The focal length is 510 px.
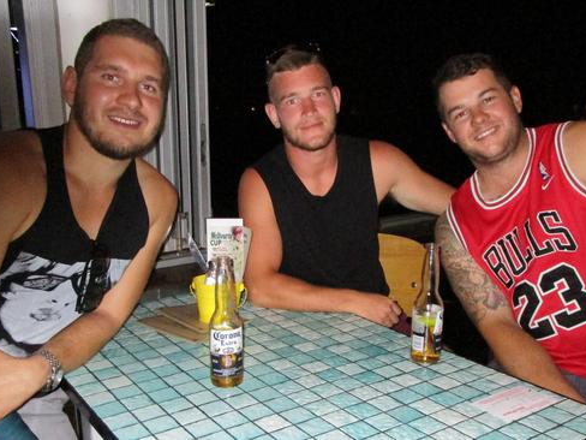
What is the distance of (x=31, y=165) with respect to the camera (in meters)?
1.45

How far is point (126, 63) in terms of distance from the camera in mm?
1602

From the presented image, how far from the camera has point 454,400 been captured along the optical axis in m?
1.07

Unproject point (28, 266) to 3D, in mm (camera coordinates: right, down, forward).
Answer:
(-762, 133, 1494)

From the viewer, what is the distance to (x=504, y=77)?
178 centimetres

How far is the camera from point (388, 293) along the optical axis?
7.05ft

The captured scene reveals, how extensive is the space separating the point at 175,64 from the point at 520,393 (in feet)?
8.86

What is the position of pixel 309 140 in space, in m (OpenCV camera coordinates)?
(0.07, -0.32, 2.04)

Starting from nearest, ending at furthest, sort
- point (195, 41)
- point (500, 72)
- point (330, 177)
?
point (500, 72) < point (330, 177) < point (195, 41)

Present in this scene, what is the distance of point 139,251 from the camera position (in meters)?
1.68

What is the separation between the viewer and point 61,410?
1.61m

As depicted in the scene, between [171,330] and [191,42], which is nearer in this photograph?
[171,330]

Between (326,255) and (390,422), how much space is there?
3.58ft

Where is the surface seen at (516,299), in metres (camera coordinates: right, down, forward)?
(0.74, 0.26, 1.64)

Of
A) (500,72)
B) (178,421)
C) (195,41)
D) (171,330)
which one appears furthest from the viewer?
(195,41)

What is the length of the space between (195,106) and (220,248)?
175 centimetres

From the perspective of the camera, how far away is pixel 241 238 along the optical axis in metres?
1.72

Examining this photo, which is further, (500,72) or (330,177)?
(330,177)

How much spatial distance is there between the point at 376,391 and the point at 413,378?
0.38ft

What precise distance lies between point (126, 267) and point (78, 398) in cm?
58

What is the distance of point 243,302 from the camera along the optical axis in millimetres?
1745

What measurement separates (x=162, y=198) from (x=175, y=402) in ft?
2.86

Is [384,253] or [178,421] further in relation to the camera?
[384,253]
